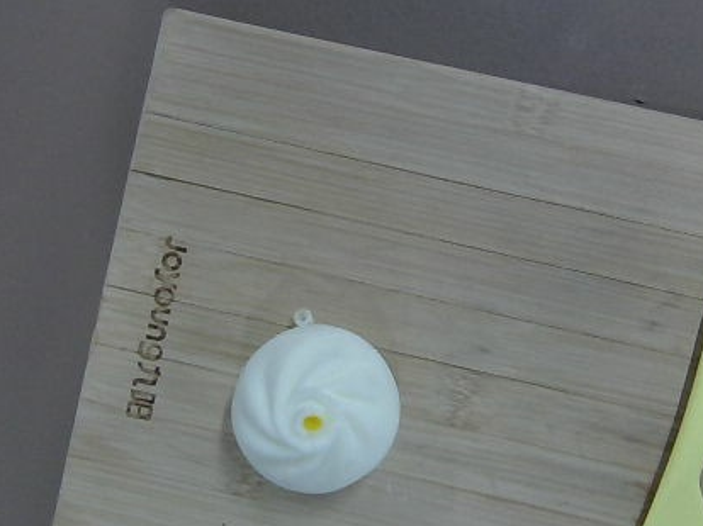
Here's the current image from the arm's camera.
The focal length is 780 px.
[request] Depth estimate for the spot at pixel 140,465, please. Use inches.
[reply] 11.8 in.
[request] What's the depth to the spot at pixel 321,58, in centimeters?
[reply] 29.7 cm.
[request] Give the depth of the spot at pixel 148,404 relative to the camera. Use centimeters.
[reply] 30.0 cm.
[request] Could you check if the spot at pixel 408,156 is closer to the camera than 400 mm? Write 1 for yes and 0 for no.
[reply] 1
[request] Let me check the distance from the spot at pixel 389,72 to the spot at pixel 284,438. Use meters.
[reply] 0.140 m.
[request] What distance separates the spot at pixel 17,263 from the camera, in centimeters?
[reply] 31.3 cm.
